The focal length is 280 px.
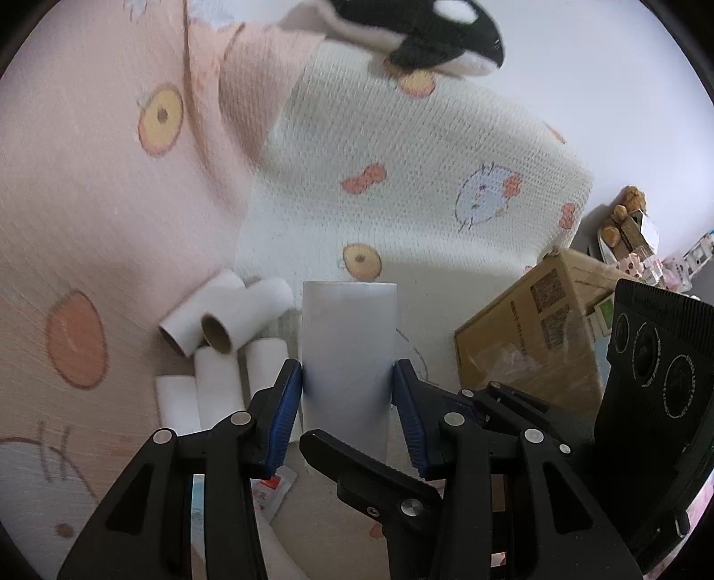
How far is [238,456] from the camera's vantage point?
0.063 metres

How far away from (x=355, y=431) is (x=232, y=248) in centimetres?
28.9

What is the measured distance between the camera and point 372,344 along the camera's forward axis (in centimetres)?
10.9

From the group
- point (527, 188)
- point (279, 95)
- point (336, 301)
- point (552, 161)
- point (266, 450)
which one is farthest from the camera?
point (527, 188)

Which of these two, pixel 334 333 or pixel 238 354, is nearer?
pixel 334 333

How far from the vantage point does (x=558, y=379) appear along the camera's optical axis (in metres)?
0.176

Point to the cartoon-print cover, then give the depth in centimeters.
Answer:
[401,169], 32.5 centimeters

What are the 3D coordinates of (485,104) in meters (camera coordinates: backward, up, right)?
(-0.248, 0.237, 0.166)

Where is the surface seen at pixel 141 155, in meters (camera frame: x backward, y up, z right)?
(-0.176, 0.133, -0.197)

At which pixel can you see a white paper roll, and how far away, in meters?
[349, 352], 0.107 meters

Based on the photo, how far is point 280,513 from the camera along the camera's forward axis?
0.216 m

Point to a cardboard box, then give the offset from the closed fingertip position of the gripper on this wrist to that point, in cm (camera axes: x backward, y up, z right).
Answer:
(530,338), offset (-8.7, -0.4, 16.9)

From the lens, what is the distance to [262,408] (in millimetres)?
87

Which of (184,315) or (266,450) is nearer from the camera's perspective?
(266,450)

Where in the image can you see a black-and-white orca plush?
[428,35]

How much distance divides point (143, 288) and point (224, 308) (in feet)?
0.285

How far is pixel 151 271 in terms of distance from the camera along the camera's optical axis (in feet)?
0.711

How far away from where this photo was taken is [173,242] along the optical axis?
0.243 metres

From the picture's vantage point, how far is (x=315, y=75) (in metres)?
0.204

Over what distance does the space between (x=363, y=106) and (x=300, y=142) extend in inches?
3.25

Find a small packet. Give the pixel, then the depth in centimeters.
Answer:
[272,490], 22.5 centimeters
